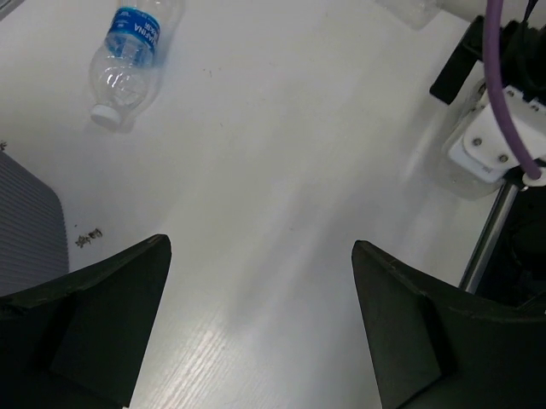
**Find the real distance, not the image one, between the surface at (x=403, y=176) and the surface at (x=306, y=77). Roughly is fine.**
It's about 19 cm.

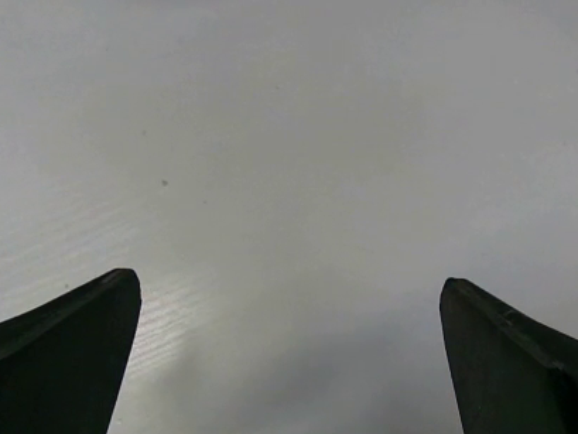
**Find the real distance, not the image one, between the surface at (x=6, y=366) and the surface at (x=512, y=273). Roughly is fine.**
It's about 28 cm.

